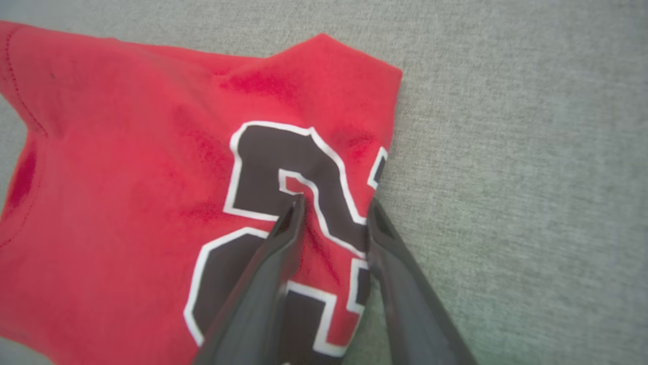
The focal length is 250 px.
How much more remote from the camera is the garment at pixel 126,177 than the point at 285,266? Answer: by 3.8 cm
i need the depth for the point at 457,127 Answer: The depth is 9.9 cm.
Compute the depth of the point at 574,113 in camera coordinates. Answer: About 9.0 cm from the camera.
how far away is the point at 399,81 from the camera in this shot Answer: I'd say 10.5 cm.
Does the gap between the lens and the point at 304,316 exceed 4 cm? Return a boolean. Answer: True
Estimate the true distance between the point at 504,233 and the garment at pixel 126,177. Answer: That's roughly 15.6 cm.
